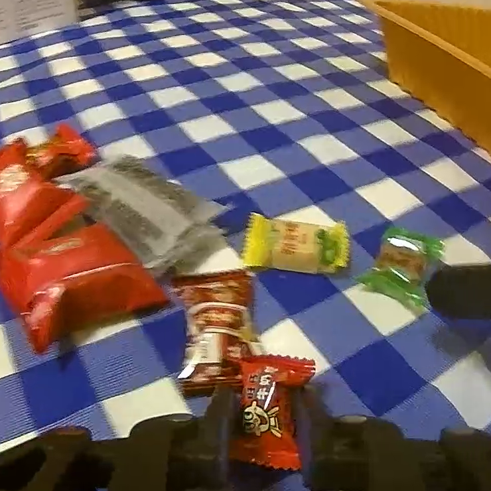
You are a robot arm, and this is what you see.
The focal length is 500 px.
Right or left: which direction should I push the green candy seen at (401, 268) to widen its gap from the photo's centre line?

right

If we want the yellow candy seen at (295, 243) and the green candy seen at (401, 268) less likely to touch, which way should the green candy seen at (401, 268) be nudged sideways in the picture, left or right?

right

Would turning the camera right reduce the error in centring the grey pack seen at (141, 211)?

no

